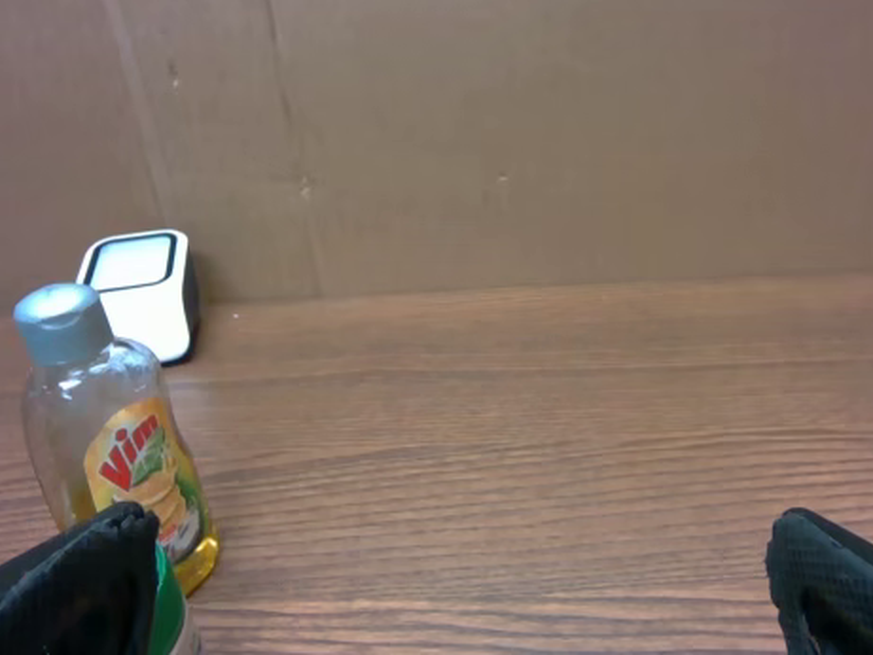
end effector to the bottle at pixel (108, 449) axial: 14.2 centimeters.
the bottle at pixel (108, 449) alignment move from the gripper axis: 15.9 centimeters left, 9.2 centimeters down.
